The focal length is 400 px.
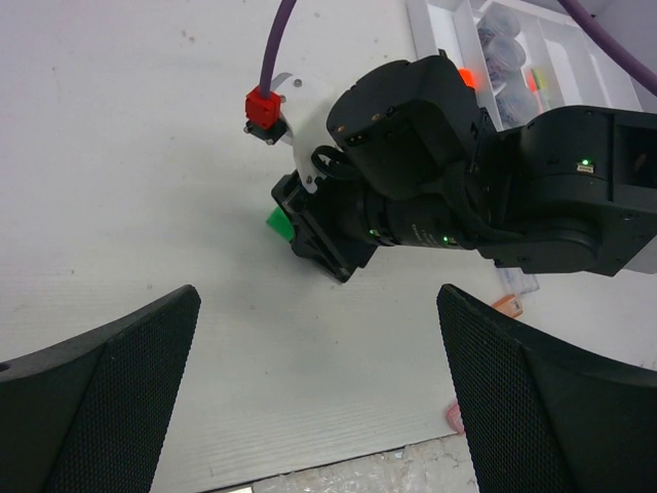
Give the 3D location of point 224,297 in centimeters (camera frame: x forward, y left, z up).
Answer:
(37.2, 10.3, -4.4)

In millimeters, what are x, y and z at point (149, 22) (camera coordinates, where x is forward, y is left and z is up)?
(433, 203, 249)

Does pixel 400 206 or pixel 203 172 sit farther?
pixel 203 172

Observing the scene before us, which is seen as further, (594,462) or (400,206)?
(400,206)

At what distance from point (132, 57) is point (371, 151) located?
344 millimetres

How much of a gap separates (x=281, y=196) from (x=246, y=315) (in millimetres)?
134

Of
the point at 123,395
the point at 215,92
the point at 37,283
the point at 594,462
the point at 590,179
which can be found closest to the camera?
the point at 594,462

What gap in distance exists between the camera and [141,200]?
37.0 cm

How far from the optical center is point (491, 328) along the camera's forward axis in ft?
0.35

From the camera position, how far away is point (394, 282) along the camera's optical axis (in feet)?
1.46

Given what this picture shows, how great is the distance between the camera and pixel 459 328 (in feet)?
0.42

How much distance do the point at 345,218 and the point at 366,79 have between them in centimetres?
10.8

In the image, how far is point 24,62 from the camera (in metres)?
0.37

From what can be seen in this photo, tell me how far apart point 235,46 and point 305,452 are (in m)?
0.44

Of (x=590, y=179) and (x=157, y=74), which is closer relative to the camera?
(x=590, y=179)

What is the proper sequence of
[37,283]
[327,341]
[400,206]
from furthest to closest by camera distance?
[327,341] > [37,283] > [400,206]

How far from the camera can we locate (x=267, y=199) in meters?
0.42

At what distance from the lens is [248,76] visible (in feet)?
1.51

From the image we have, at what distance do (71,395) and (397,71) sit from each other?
0.19 meters

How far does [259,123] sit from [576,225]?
198mm

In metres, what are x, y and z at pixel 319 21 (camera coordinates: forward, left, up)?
(0.531, 0.020, 0.305)

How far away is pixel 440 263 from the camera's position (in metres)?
0.48

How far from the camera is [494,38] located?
0.58 m
